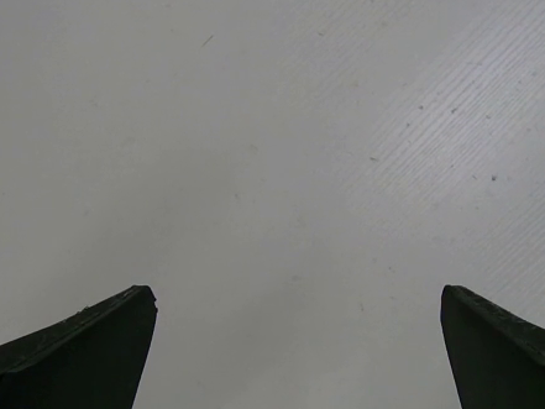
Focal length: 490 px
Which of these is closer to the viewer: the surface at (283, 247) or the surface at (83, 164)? Depth-wise, of the surface at (283, 247) and the surface at (83, 164), the nearer is the surface at (283, 247).
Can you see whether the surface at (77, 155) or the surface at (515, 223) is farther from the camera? Of the surface at (77, 155) and the surface at (515, 223), the more remote from the camera is the surface at (77, 155).
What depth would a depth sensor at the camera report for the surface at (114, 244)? The distance between the lens and the surface at (114, 244) is 35.0 centimetres.
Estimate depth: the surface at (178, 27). The surface at (178, 27) lies at roughly 36.4 centimetres from the camera.
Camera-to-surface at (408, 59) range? From the look of it, the surface at (408, 59) is 31.0 centimetres from the camera.
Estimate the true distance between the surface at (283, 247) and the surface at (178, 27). distance from the surface at (283, 247) to the surface at (178, 27) is roughly 17.9 centimetres
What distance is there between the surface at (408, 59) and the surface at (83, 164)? distance from the surface at (408, 59) to the surface at (83, 164) is roughly 24.1 centimetres
